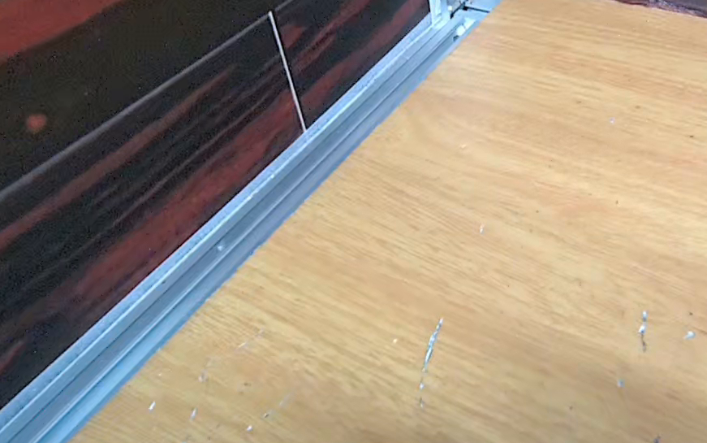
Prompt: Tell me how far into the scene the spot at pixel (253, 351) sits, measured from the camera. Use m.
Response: 0.242 m

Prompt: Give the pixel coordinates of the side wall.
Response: (32, 119)

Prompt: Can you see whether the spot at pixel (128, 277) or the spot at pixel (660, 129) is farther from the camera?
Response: the spot at pixel (128, 277)

